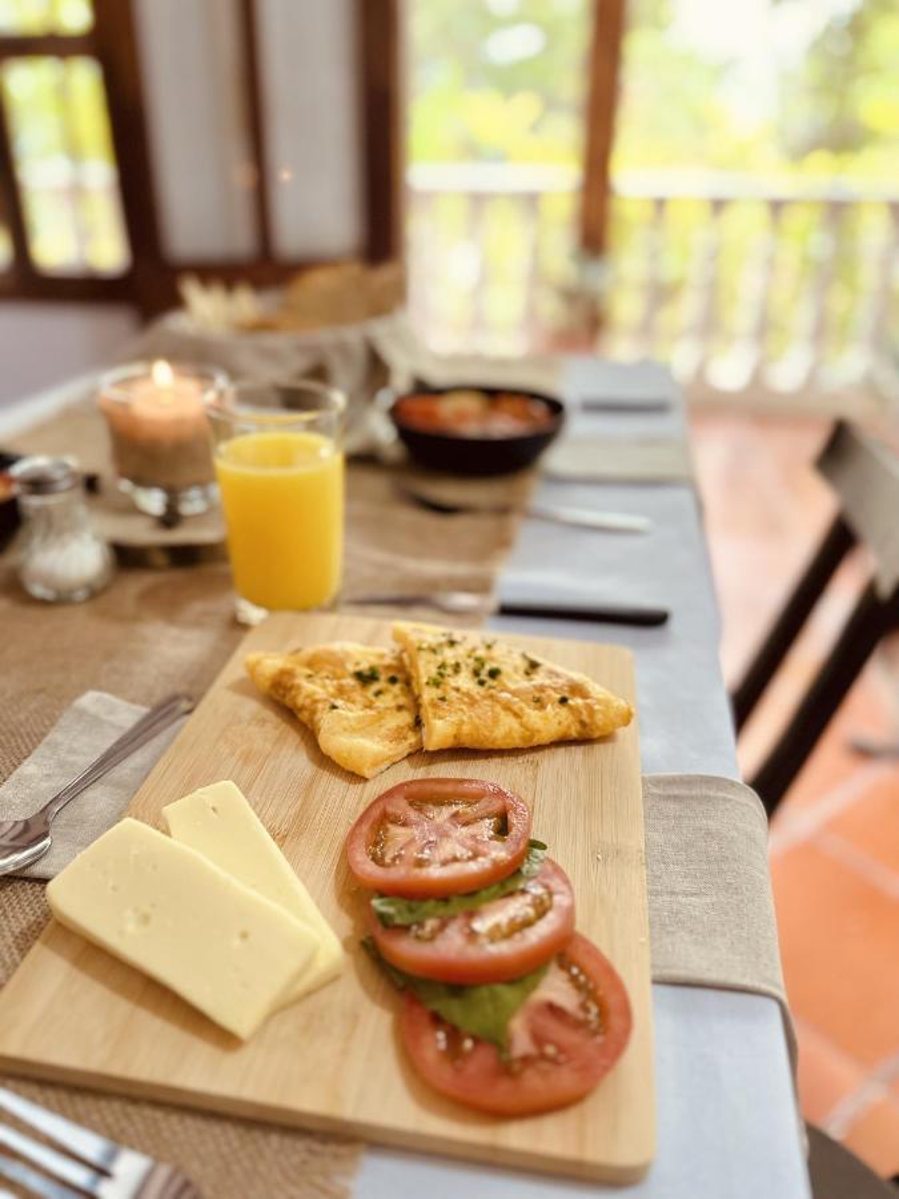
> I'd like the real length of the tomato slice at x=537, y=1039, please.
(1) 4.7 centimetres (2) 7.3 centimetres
(2)
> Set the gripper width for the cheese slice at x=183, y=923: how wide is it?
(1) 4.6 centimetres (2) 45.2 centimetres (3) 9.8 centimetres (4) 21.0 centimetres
(1)
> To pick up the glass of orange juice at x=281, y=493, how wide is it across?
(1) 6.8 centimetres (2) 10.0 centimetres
(1)
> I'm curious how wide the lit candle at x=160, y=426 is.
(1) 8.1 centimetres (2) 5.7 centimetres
(1)
